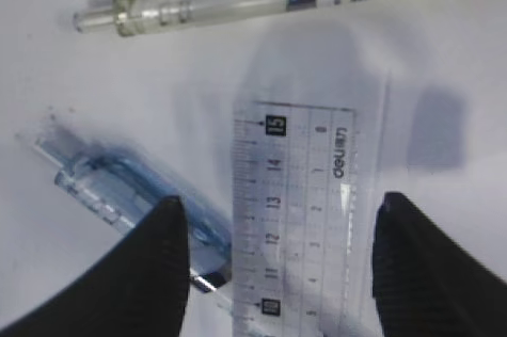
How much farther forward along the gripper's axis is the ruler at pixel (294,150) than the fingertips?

9 mm

